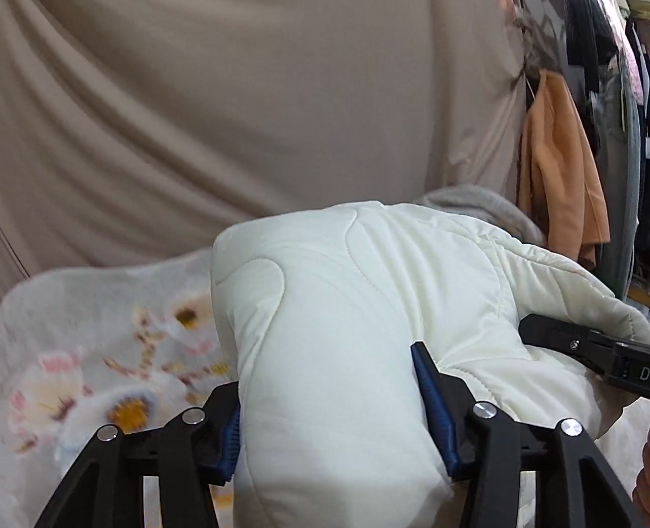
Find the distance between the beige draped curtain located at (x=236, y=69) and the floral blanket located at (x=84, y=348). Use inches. 21.1
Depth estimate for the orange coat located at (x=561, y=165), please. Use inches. 23.5
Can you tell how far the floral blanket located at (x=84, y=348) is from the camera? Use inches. 15.8
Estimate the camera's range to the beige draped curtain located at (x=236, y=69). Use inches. 16.9
